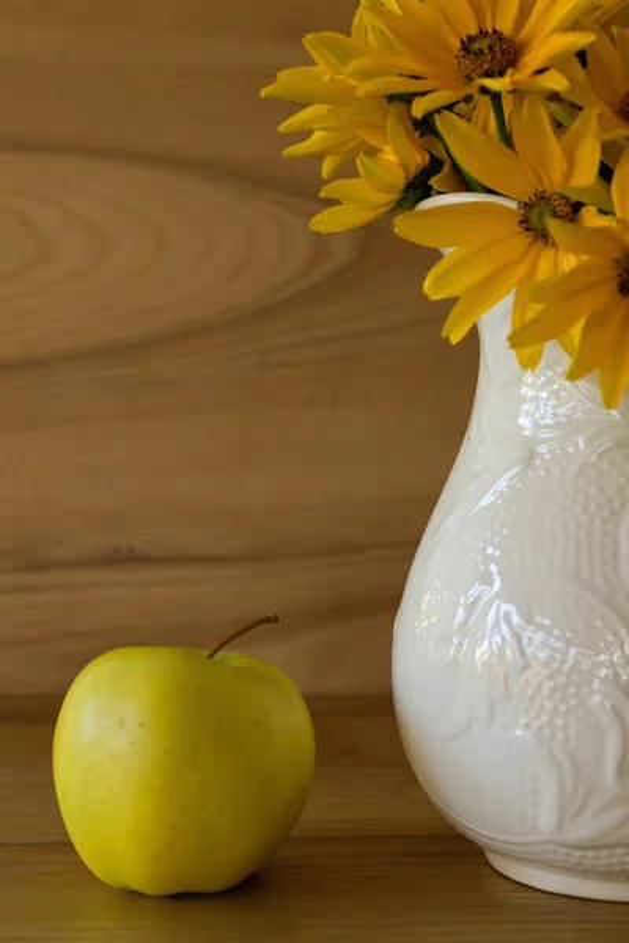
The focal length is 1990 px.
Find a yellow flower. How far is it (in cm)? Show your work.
Position in the image: (505, 227)
Edge pixels: (452, 340), (543, 101)
Apparent size = √((543 - 452)² + (340 - 101)²) = 256 px
Physical size ≈ 7.2 cm
Depth = focal length × physical size / apparent size = 1990 × 7.2 / 256 = 56.0 cm
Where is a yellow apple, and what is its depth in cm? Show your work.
Position in the image: (180, 767)
Edge pixels: (60, 805), (312, 726)
Apparent size = √((312 - 60)² + (805 - 726)²) = 264 px
Physical size ≈ 8.0 cm
Depth = focal length × physical size / apparent size = 1990 × 8.0 / 264 = 60.3 cm
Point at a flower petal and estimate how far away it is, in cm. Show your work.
Position in the image: (458, 225)
Edge pixels: (395, 228), (516, 220)
Apparent size = √((516 - 395)² + (228 - 220)²) = 121 px
Physical size ≈ 3.4 cm
Depth = focal length × physical size / apparent size = 1990 × 3.4 / 121 = 55.9 cm
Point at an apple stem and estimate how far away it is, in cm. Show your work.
Position in the image: (242, 632)
Edge pixels: (208, 654), (279, 616)
Apparent size = √((279 - 208)² + (654 - 616)²) = 81 px
Physical size ≈ 2.7 cm
Depth = focal length × physical size / apparent size = 1990 × 2.7 / 81 = 66.3 cm
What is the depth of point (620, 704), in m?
0.57
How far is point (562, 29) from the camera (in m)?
0.55
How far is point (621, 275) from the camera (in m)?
0.54
